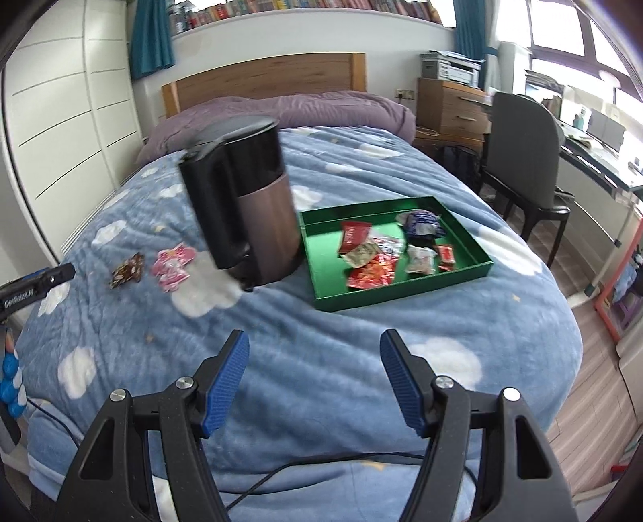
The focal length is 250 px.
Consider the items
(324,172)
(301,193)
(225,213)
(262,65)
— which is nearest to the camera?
(225,213)

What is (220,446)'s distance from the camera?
0.702 ft

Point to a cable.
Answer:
(321,460)

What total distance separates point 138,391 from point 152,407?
0.29m

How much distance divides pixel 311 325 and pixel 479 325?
9.24 inches

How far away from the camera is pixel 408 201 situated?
48.3 centimetres

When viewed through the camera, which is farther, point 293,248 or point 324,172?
point 324,172

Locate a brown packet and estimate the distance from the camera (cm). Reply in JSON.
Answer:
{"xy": [127, 270], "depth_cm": 39.1}

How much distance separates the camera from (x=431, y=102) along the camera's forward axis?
4.543 ft

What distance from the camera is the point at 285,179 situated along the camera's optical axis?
32.3 cm

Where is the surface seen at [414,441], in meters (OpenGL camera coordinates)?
(0.104, -0.179, -0.196)

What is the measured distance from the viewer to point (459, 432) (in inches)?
1.93

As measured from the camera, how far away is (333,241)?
0.45 metres

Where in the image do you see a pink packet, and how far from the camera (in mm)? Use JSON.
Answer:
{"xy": [174, 267], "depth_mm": 407}

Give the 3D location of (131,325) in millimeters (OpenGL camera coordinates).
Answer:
(-311, -96, -329)

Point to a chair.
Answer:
(523, 153)

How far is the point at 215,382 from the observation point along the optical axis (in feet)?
0.25

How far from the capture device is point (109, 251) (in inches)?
18.67

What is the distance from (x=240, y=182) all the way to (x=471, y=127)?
1917 mm

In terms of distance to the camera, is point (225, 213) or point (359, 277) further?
point (359, 277)

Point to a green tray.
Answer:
[322,277]

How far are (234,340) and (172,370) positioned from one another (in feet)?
0.82
